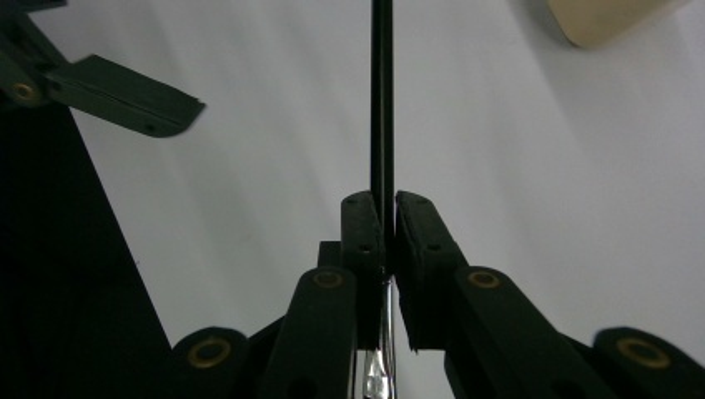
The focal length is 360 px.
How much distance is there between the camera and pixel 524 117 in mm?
233

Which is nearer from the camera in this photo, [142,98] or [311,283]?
[311,283]

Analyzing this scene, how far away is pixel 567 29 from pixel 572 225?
0.124 metres

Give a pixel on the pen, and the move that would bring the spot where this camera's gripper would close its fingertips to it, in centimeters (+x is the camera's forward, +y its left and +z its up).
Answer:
(381, 100), offset (-1.9, 0.1, 3.2)

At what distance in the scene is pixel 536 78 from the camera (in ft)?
0.768

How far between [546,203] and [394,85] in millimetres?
124

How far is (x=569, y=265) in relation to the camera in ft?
0.754

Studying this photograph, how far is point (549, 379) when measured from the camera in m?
0.047

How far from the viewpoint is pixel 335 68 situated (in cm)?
23.5

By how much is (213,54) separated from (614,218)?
281mm

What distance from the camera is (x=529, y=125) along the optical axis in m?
0.233

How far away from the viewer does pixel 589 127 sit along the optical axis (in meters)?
0.233

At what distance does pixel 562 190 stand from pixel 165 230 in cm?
25.6

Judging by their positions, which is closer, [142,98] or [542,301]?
[142,98]

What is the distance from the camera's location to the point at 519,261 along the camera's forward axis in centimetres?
23.0

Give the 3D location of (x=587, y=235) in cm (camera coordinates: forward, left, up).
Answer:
(23.0, -15.1, -2.3)

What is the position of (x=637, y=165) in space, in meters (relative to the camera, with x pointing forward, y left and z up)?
(0.232, -0.185, 0.022)

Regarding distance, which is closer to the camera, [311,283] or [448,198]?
[311,283]
